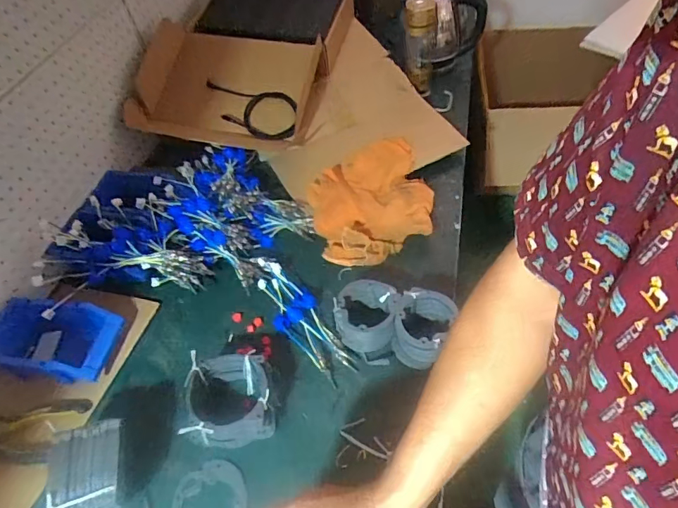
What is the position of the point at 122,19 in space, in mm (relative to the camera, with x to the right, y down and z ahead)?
(-450, -492, 986)

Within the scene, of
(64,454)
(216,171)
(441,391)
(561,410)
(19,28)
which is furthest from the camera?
(216,171)

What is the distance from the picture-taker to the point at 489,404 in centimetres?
36.3

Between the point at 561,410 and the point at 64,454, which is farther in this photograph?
the point at 64,454

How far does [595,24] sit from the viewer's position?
1.853m

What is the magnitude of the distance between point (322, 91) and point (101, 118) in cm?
47.1

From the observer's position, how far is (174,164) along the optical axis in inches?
41.38

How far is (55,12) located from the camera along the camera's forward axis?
0.827m

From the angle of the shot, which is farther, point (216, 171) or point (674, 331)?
point (216, 171)

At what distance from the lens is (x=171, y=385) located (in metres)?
0.770

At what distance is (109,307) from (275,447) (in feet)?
1.306

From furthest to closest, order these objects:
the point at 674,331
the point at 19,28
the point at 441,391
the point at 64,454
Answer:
1. the point at 19,28
2. the point at 64,454
3. the point at 441,391
4. the point at 674,331

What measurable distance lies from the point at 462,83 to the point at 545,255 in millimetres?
1125

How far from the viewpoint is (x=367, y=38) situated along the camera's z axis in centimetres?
119.5

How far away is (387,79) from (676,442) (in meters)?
1.095

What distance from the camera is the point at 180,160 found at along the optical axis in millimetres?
1048

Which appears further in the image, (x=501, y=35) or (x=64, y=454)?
(x=501, y=35)

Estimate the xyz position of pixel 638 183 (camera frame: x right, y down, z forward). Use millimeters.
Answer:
(152, -36, 219)

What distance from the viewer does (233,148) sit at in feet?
3.230

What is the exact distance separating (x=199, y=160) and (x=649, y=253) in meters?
0.979

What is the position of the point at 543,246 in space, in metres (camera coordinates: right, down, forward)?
(0.148, -0.005, 0.317)

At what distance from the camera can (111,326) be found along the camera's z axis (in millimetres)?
800

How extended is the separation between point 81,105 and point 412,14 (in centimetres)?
73.2
